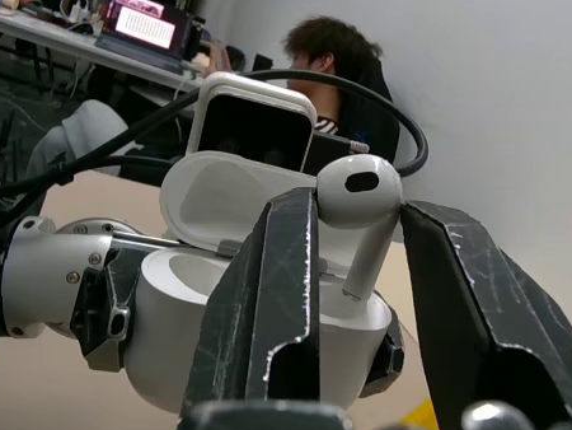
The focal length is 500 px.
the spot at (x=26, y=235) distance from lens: 24.8 centimetres
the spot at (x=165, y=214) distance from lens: 16.9 centimetres
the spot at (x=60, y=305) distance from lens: 24.3 centimetres
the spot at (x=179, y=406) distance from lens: 15.9 centimetres
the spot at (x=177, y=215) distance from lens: 16.8 centimetres
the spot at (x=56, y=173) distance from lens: 22.9 centimetres
